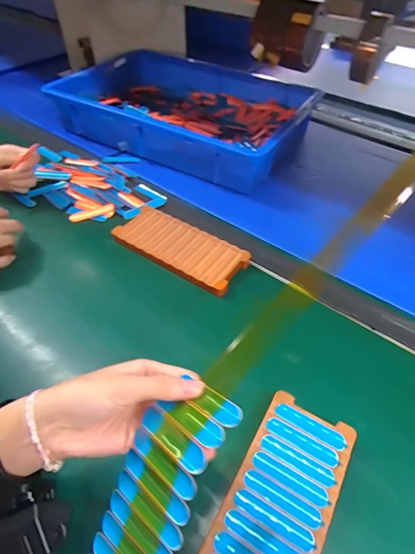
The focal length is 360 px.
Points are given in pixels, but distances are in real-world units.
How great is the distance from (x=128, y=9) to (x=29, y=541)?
91.7 centimetres

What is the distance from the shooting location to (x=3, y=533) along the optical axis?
229 millimetres

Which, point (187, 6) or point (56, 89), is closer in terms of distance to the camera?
point (56, 89)

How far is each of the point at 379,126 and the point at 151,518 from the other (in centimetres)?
80.3

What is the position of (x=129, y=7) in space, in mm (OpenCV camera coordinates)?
(-167, -576, 761)

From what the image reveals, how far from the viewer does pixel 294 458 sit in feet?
0.973

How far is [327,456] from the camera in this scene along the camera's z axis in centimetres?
29.7

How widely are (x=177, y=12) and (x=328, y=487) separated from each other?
976 mm

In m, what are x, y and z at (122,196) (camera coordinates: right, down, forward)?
(-0.130, -0.123, 0.542)

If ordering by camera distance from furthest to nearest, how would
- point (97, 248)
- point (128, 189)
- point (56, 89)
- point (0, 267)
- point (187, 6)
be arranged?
point (187, 6)
point (56, 89)
point (128, 189)
point (97, 248)
point (0, 267)

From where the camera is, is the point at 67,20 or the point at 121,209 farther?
the point at 67,20

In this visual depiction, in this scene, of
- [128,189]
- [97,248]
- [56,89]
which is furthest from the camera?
[56,89]

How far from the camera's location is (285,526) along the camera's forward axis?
264 millimetres

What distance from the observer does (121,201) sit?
0.539 meters

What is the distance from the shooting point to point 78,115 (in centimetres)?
65.7

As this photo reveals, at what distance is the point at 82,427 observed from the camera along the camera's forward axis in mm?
230

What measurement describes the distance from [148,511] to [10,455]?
9.6cm

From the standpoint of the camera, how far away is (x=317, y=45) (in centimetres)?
62.0

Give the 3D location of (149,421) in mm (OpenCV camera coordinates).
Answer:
(-39, 97, 238)

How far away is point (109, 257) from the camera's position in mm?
490

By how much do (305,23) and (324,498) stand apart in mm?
643

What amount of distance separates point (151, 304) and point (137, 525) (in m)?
0.295

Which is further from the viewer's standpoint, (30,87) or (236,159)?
(30,87)
